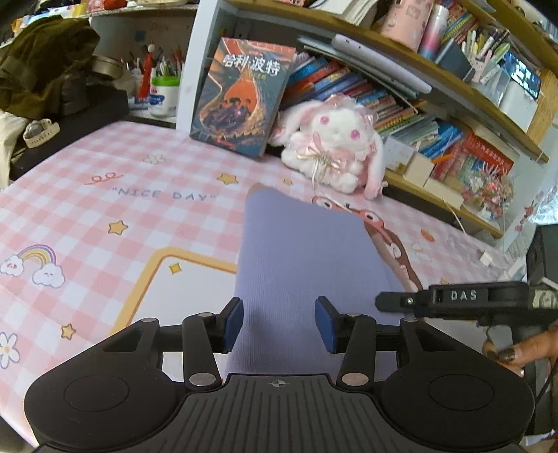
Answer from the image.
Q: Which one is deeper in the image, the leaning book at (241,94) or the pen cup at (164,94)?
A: pen cup
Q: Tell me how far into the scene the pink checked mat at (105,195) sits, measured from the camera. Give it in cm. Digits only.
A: 29.9
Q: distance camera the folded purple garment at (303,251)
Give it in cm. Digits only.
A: 23.7
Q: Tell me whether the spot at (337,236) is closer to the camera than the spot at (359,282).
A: no
